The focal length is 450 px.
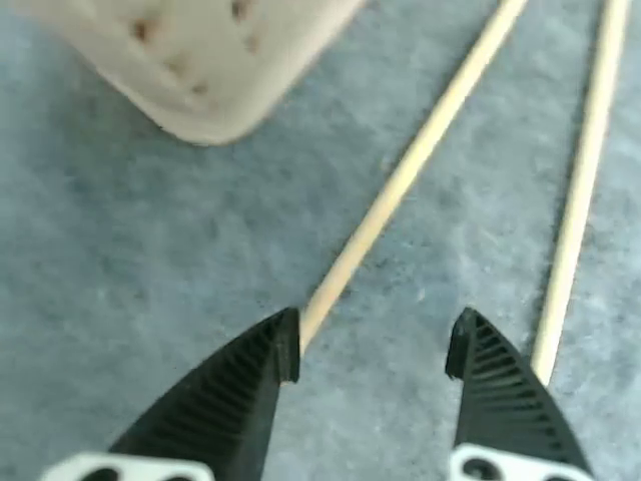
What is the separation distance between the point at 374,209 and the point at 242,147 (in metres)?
0.042

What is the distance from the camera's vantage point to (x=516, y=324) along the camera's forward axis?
13.1 cm

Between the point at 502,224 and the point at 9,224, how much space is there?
140 millimetres

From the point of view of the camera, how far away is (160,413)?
8.6cm

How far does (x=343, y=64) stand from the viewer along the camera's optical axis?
13.0 centimetres

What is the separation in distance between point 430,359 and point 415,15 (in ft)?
0.326

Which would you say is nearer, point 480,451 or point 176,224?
point 480,451

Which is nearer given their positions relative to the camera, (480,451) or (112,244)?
(480,451)

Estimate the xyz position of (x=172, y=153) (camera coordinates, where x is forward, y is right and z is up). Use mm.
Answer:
(129, -45, 25)

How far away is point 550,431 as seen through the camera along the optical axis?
8.2 centimetres

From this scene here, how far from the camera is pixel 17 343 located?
0.127 metres

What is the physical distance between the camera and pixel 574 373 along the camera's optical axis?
131mm

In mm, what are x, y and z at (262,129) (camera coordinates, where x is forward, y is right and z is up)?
(129, -20, 32)

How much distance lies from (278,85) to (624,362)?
0.416ft

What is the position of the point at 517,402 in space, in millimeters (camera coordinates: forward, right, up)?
(88, 36, -31)

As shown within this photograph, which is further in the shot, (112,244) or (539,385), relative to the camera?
(112,244)

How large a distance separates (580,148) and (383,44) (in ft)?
0.211

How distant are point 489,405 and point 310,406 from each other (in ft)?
0.191

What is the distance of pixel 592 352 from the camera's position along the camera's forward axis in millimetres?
131

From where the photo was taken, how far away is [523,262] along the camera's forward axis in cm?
13.1

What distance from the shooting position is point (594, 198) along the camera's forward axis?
0.131 m
